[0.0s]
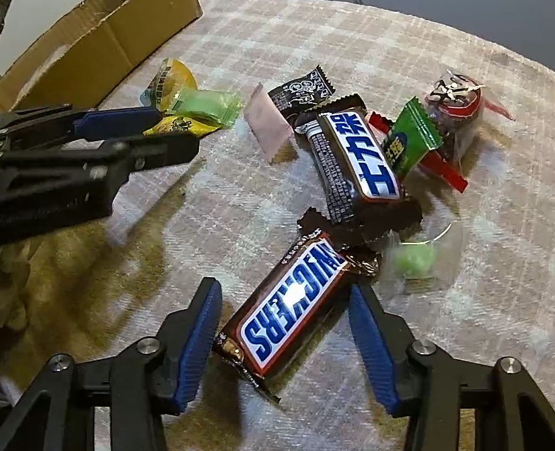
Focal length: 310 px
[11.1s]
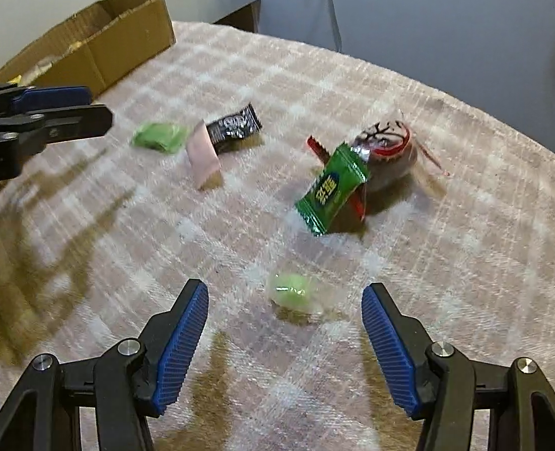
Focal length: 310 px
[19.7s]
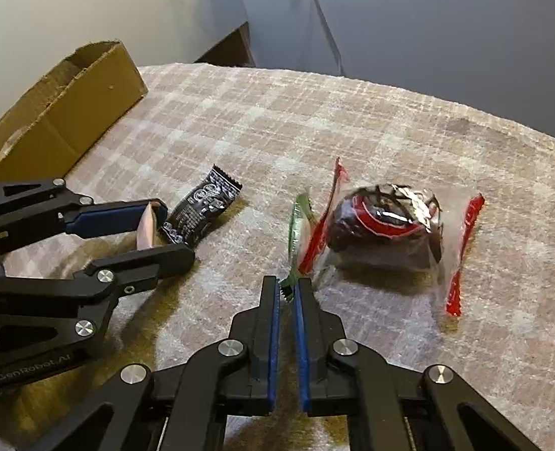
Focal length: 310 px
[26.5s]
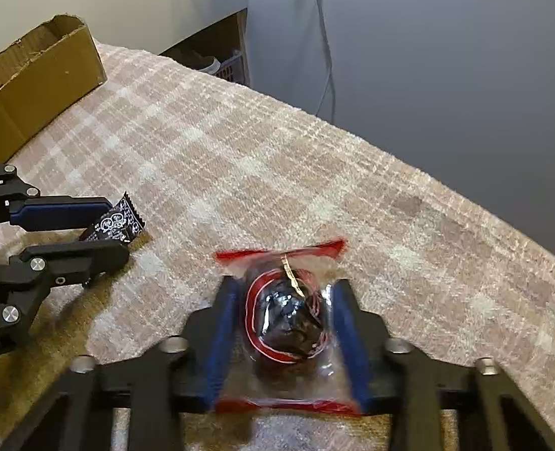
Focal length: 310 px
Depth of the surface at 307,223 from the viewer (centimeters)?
around 14.9 cm

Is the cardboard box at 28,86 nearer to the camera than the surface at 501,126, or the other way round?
the cardboard box at 28,86

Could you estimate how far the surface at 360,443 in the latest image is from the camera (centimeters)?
around 9.8 cm

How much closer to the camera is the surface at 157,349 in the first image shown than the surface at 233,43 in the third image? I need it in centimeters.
58.4 cm

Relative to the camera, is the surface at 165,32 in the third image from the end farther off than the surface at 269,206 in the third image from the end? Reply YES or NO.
YES

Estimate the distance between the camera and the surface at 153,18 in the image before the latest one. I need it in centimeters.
around 43.3 cm

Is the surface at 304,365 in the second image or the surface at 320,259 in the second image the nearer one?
the surface at 304,365 in the second image

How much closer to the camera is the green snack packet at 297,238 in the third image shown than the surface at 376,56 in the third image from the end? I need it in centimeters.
45.2 cm

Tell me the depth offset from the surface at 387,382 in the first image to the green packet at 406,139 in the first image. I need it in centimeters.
around 4.6 cm

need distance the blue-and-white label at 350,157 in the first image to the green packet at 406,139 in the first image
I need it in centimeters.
around 2.5 cm

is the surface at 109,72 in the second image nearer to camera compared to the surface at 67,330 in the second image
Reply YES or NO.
NO

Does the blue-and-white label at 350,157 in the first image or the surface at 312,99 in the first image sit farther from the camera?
the surface at 312,99 in the first image

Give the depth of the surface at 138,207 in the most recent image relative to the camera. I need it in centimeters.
around 16.0 cm

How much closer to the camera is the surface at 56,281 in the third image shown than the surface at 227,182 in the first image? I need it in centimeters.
5.8 cm

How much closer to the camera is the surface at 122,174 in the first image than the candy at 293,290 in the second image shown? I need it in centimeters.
3.3 cm

